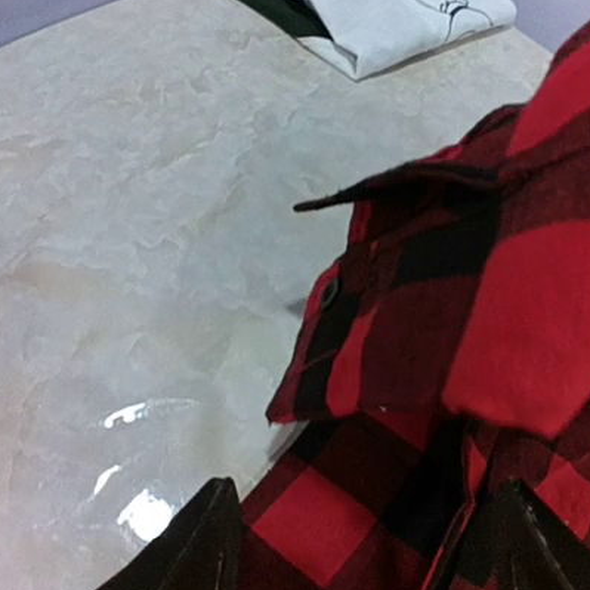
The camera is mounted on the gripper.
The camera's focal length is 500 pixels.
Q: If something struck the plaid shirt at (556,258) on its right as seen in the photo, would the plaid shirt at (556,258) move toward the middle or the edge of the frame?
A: the middle
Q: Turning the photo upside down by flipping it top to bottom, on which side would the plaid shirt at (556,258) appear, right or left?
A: right
